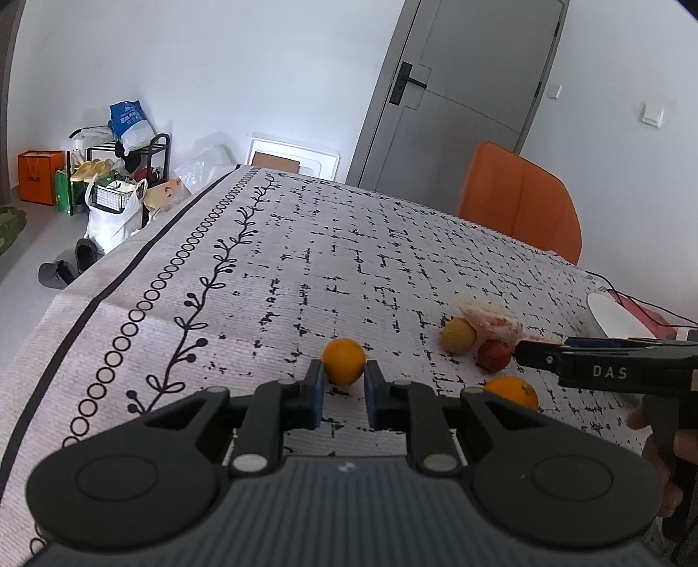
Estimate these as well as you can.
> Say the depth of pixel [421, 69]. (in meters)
Maybe 1.25 metres.
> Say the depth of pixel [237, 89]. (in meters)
Maybe 1.28 metres.
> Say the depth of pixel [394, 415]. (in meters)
Maybe 0.10 metres.
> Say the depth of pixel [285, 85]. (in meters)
Maybe 1.29 metres.
